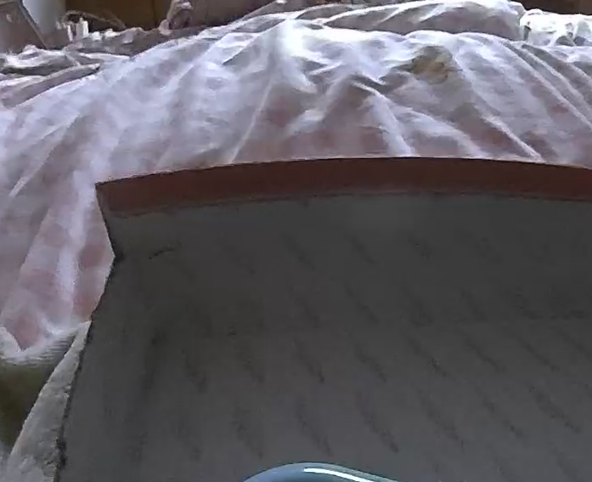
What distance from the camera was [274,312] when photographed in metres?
0.238

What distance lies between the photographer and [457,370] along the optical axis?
0.220 m

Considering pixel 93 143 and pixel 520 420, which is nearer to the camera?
pixel 520 420

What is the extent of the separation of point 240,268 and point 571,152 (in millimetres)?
290

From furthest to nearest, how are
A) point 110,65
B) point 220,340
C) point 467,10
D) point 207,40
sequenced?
point 467,10 > point 110,65 > point 207,40 > point 220,340

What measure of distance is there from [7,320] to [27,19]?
1.654 meters

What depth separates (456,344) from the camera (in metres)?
0.231

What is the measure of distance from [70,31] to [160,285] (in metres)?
1.784

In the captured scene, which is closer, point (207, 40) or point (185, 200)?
point (185, 200)

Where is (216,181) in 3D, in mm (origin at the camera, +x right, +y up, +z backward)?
(-30, 23, -195)

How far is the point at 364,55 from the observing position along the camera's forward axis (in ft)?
1.612

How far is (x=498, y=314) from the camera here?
238mm

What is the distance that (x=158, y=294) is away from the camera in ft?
0.753

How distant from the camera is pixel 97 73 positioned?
0.687 m

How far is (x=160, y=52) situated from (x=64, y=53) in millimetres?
325

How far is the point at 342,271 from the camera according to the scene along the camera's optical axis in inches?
8.79

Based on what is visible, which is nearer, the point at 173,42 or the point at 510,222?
the point at 510,222

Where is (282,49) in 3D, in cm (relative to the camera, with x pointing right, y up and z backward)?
(-1.8, 19.7, -51.3)

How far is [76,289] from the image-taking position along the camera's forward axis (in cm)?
31.0

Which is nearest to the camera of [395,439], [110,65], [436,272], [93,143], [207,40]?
[395,439]

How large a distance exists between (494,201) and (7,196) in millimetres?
384

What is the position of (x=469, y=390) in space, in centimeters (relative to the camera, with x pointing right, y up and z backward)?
(7.5, -6.3, -21.0)

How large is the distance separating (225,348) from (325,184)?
0.311ft
